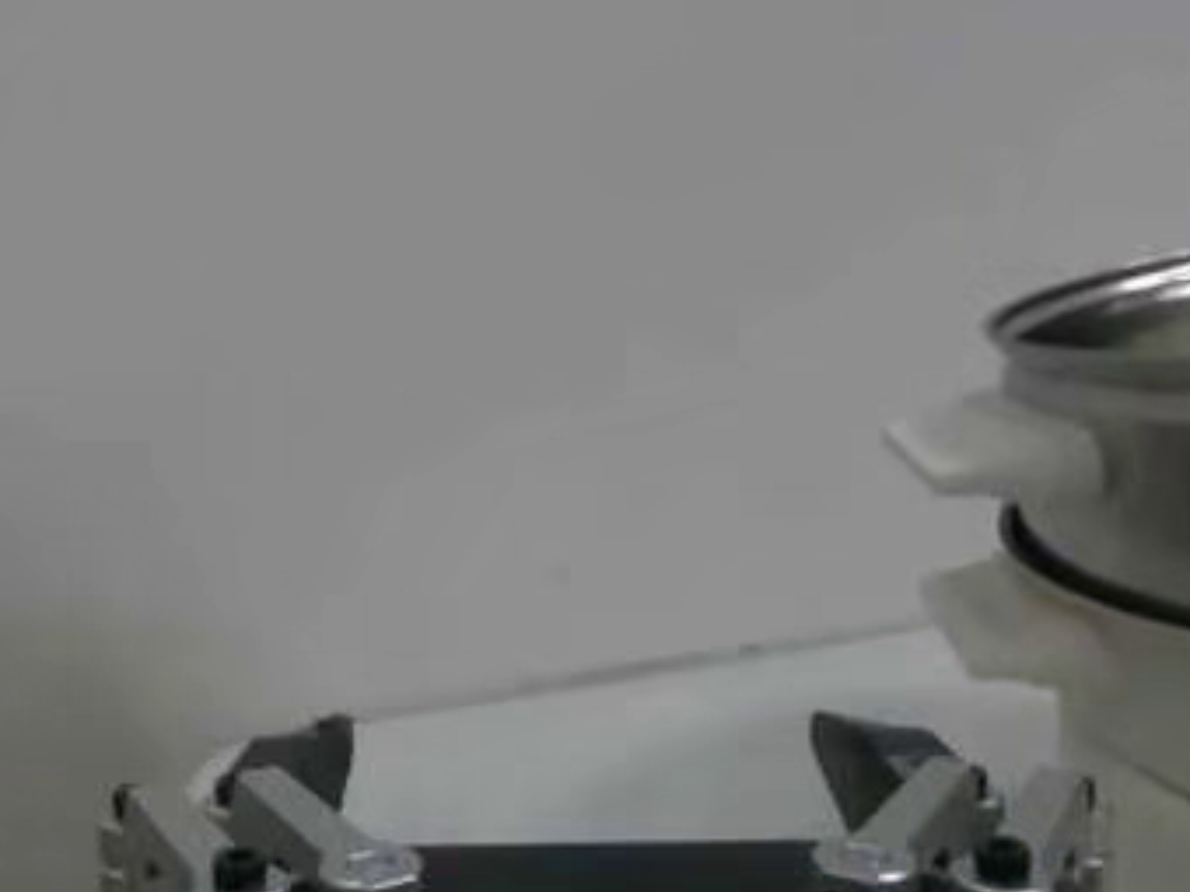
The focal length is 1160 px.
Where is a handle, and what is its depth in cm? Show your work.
Position in the image: (992, 449)
Endpoints: (894, 447), (1097, 447)
Size in pixels = 1097 − 894 = 203 px
Physical size ≈ 5.9 cm
Depth = focal length × physical size ÷ size in pixels = 1160 × 5.9 ÷ 203 = 33.7 cm
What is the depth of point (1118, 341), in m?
0.437
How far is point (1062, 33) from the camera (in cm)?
63.6
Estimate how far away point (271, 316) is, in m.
0.689
